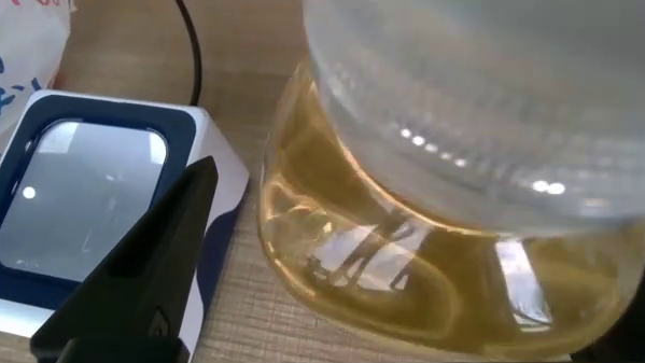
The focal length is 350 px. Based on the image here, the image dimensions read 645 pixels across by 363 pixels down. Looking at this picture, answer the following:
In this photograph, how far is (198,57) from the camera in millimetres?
239

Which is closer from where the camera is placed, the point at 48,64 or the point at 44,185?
the point at 44,185

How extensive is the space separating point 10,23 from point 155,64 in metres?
0.082

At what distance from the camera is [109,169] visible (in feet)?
0.502

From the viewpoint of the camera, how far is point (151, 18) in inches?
11.22

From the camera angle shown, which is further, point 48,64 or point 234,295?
point 48,64

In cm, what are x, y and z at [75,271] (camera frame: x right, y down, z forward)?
(-9.8, 3.6, 13.9)

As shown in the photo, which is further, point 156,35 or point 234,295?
point 156,35

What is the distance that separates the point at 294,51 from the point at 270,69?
2.4 centimetres

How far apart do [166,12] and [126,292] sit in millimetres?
284

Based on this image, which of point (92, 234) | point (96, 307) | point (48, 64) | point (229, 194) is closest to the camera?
point (96, 307)

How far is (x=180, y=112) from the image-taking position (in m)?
0.158

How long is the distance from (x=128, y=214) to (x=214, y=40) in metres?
0.177

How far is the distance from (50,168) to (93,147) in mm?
21

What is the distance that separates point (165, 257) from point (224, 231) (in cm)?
10.1

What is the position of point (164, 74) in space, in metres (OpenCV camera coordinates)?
(-0.116, -0.078, 0.257)

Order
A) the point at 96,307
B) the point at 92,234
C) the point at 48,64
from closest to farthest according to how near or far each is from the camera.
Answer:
the point at 96,307 < the point at 92,234 < the point at 48,64

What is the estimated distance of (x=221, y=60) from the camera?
26.1cm

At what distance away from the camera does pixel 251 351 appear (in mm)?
172

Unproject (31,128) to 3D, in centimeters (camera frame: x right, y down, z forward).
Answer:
(-13.3, -2.4, 16.1)

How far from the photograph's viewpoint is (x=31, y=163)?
157 mm

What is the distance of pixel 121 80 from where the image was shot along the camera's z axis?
0.838 feet

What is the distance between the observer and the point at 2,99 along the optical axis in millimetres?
216
